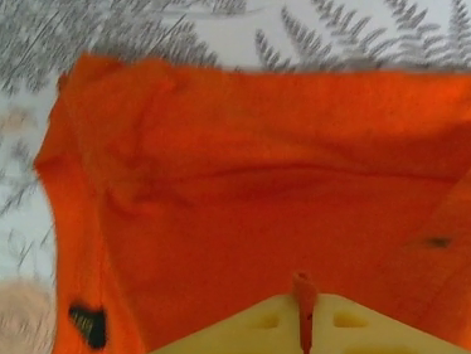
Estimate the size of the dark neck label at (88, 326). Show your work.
Physical size ≈ 1.6 cm
Edges: (88, 308), (88, 347)
Apparent size = 347 - 308 = 39 px
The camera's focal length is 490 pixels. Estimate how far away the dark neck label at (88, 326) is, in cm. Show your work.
Depth = focal length * physical size / apparent size = 490 * 1.6 / 39 = 20.1 cm
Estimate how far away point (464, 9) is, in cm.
25.3
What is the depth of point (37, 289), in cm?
21.5
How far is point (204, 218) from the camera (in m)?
0.219
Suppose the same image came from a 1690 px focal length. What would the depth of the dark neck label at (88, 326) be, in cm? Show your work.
Depth = focal length * physical size / apparent size = 1690 * 1.6 / 39 = 69.3 cm
